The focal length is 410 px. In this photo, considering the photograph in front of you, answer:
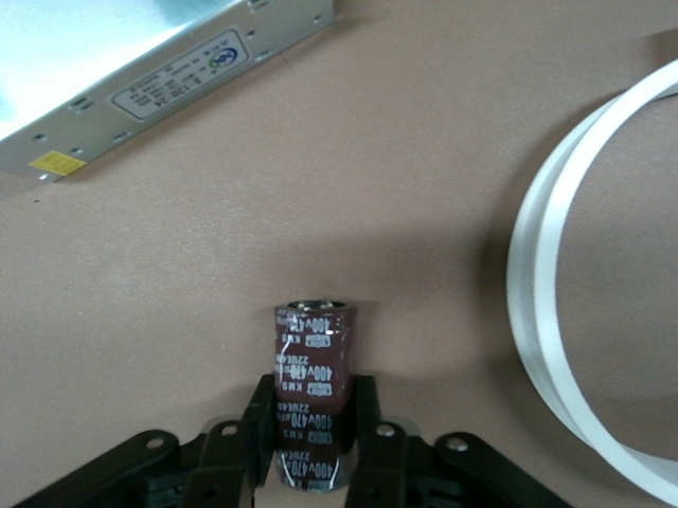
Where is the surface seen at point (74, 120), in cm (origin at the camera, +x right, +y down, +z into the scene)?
(-8.8, -4.6, 13.4)

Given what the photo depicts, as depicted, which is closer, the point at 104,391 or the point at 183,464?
the point at 183,464

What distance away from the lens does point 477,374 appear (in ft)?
0.530

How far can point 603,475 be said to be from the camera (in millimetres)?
161

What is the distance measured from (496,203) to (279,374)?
104 millimetres

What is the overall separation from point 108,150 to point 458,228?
14.1 centimetres

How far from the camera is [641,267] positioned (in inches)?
6.29

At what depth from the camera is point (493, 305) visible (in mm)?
161

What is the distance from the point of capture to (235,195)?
0.531 feet

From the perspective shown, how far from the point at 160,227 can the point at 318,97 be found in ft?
0.264

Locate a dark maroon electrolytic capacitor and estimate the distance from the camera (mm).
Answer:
(314, 370), 137 mm

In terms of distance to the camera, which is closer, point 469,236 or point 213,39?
point 213,39

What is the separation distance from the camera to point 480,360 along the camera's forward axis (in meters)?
0.161

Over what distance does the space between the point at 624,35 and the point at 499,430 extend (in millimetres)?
162

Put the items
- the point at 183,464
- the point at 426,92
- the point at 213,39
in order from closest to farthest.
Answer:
the point at 183,464 < the point at 213,39 < the point at 426,92

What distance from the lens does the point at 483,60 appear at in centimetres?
15.9

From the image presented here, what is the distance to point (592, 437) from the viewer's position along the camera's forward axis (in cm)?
13.6

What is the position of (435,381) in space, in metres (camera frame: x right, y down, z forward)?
(0.037, 0.049, 0.162)
